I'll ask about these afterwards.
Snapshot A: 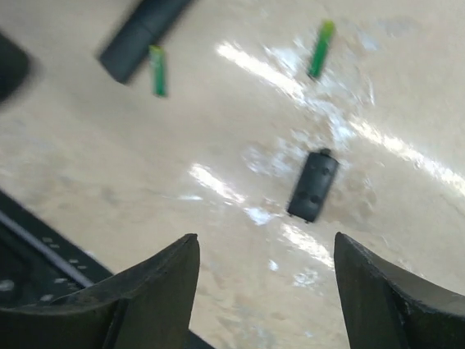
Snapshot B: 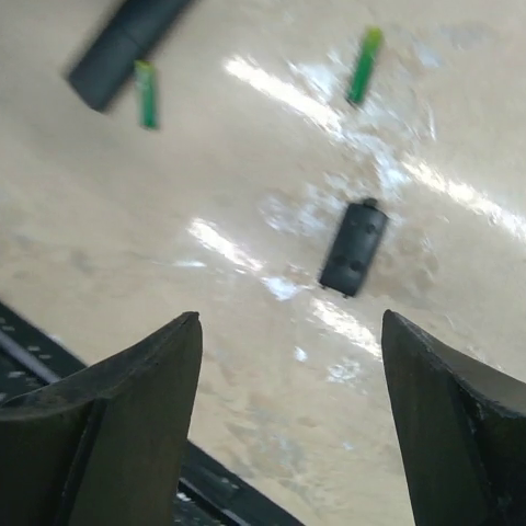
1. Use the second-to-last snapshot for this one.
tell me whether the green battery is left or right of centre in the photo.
Right.
